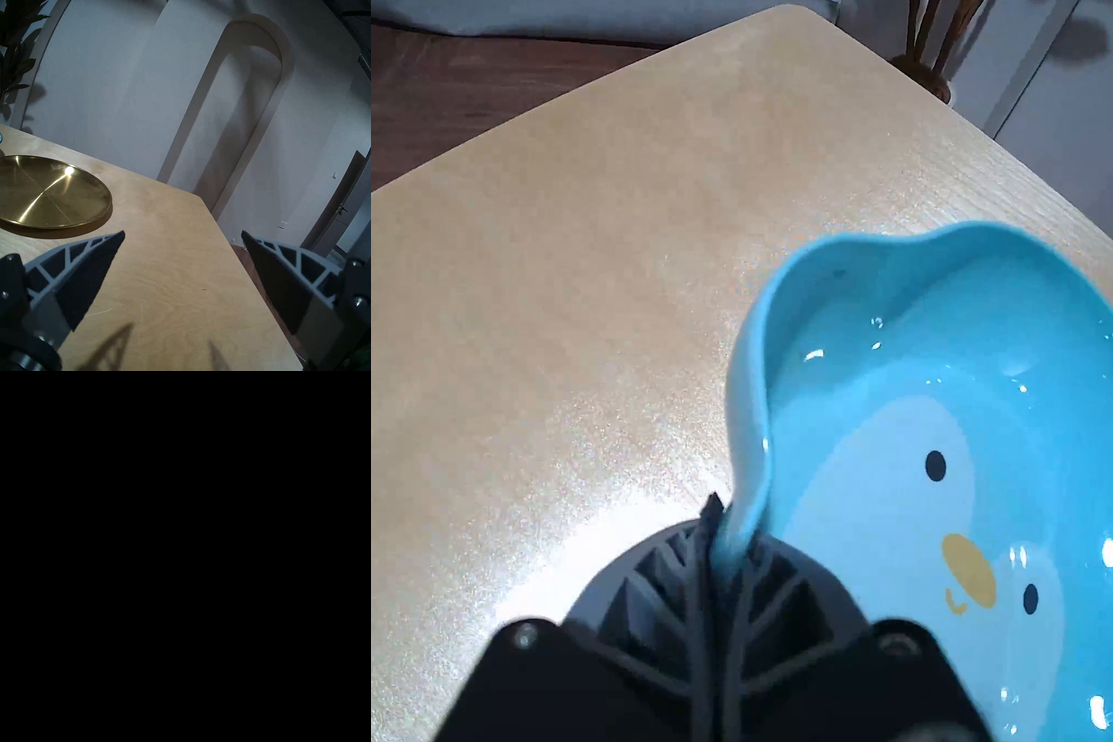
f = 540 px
Need depth of the point at <661, 505> from the camera. Tell me briefly.
Approximately 8.3 inches.
Determine whether the point at <611, 491> is positioned at a distance of less than 3.7 inches from the camera. Write 1 for yes and 0 for no.
0
Depth of the point at <418, 266> from the viewer? Tell me briefly.
Roughly 9.6 inches.
Is the point at <566, 329> at a shallower depth than the point at <572, 36>? Write 1 for yes and 0 for no.
1
What depth does the camera see the point at <493, 29> at? Tell me briefly.
Approximately 55.9 inches.
